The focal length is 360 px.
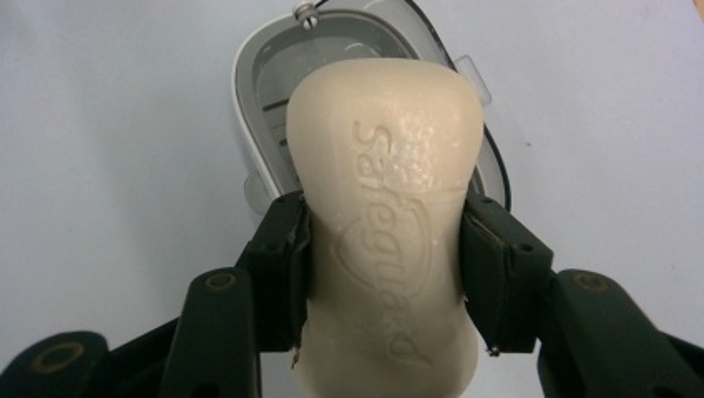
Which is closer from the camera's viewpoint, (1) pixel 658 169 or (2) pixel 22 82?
(2) pixel 22 82

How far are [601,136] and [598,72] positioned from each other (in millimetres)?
38

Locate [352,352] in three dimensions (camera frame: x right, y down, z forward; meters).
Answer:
(0.000, 0.036, 0.084)

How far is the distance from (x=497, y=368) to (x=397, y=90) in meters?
0.171

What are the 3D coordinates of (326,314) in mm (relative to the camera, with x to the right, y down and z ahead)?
(-6, 28, 87)

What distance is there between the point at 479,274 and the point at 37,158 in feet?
0.716

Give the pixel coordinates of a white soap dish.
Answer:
(266, 106)

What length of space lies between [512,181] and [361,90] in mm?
148

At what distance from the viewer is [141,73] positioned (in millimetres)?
190

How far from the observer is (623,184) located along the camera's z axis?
8.02 inches

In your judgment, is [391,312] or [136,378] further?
[391,312]

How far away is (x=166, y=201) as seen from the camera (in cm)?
18.6

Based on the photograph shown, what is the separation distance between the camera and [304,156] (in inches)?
3.37

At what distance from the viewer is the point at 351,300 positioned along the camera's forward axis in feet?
0.274

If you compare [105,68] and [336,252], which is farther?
[105,68]

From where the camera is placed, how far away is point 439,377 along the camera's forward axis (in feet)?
0.277

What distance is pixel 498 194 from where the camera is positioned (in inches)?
7.74

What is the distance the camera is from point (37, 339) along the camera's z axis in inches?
6.92
